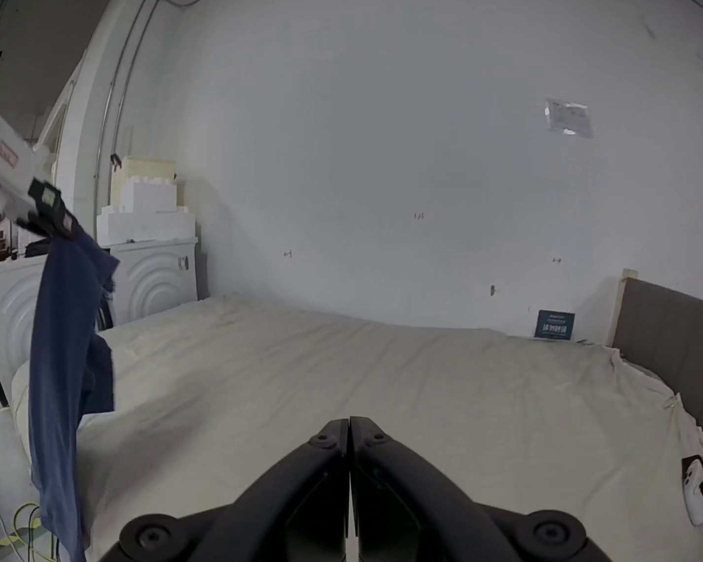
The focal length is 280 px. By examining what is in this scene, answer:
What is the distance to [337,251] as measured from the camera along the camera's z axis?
1.312 m

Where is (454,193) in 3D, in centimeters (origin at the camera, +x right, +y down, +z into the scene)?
(42.8, -36.8, 108.8)

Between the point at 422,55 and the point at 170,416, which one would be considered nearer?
the point at 170,416

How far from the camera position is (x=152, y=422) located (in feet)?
1.406

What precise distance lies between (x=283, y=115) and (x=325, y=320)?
43.18 inches

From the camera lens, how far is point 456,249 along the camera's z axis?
1.117 m

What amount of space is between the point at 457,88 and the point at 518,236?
27.65 inches

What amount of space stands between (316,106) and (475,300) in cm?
120.0

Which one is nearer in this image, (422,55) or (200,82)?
(422,55)

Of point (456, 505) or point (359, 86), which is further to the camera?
point (359, 86)

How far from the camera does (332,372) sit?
2.350ft

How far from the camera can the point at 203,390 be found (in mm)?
577

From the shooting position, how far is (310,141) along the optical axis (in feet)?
4.210

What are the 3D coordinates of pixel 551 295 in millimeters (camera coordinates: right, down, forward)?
(842, 48, 988)

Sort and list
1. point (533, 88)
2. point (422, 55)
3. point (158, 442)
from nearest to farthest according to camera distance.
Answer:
point (158, 442) < point (533, 88) < point (422, 55)

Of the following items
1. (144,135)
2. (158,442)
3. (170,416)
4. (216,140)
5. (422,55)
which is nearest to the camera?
(158,442)

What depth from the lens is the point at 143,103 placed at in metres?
1.597

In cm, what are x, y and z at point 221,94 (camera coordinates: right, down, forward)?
(-84.1, -122.9, 145.6)

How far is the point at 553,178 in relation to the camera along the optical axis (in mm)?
920

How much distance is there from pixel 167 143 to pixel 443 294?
7.199 ft

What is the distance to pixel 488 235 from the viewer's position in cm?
106.2

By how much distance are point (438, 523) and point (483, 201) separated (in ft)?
3.928

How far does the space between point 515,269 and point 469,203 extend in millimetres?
335
